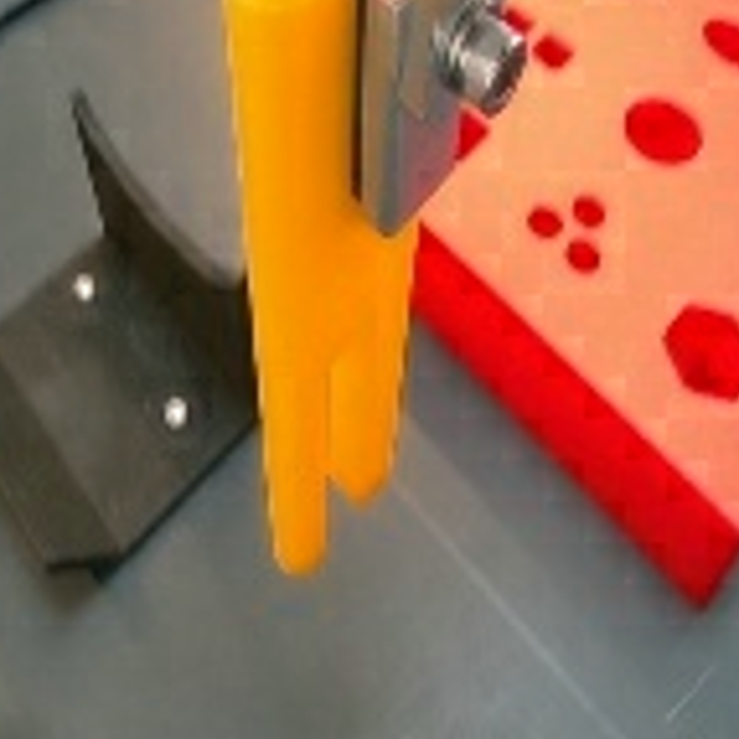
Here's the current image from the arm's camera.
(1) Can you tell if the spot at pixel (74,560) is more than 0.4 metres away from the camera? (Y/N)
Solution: N.
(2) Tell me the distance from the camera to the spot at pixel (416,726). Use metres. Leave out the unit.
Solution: 0.309
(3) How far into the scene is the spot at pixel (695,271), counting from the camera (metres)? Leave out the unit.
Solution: 0.342
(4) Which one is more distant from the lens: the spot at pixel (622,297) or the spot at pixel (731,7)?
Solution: spot at pixel (731,7)
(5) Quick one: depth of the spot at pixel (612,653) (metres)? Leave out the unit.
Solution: 0.323
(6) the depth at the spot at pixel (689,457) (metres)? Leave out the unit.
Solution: 0.303
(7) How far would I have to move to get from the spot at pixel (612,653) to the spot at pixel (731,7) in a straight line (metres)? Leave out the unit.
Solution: 0.262
